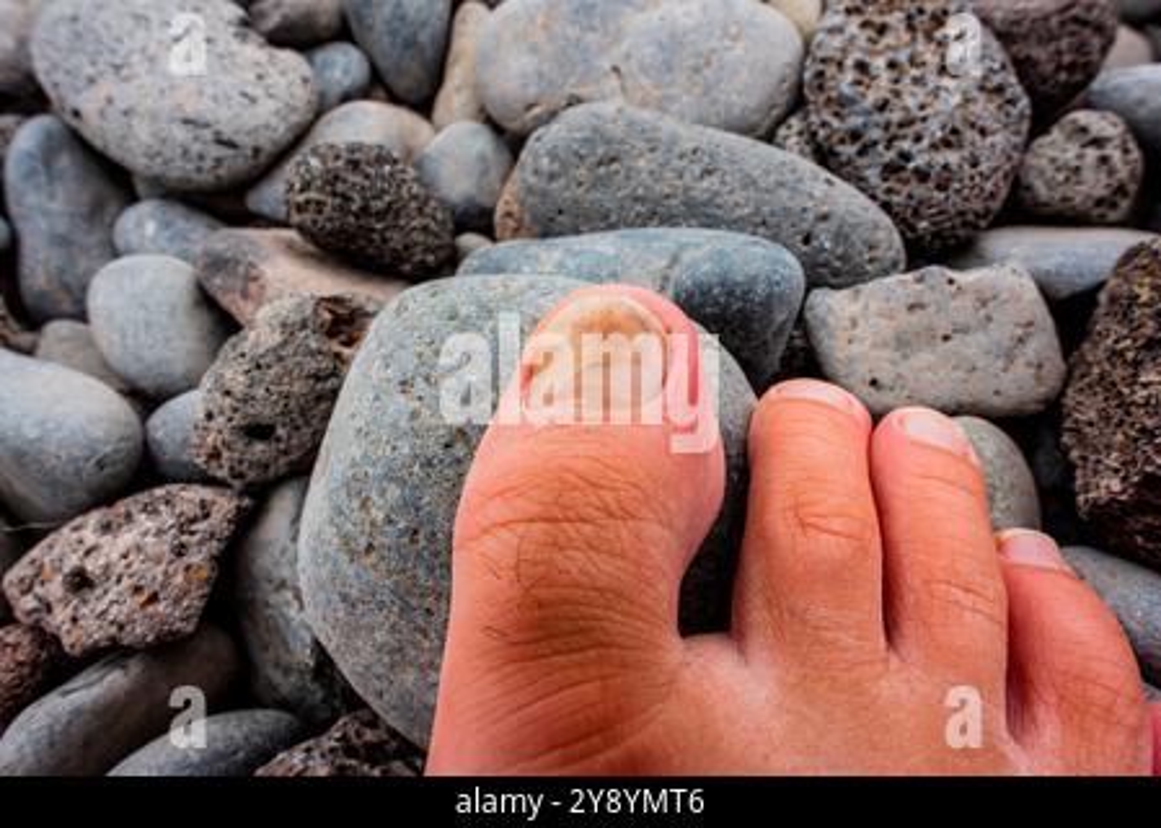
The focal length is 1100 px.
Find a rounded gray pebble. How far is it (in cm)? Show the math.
Location: (221, 746)
Endpoints: (109, 774), (303, 728)
Size in the image = √((303 - 109)² + (774 - 728)²) = 199 px
True size ≈ 2.7 cm
Depth = focal length × true size / size in the image = 1100 × 2.7 / 199 = 14.9 cm
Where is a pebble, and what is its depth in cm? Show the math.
Location: (425, 479)
Endpoints: (332, 655), (570, 283)
Size in the image = √((570 - 332)² + (655 - 283)²) = 442 px
True size ≈ 5.2 cm
Depth = focal length × true size / size in the image = 1100 × 5.2 / 442 = 12.9 cm
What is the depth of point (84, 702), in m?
0.15
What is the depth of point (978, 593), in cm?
12.0
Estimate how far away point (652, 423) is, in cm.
11.3
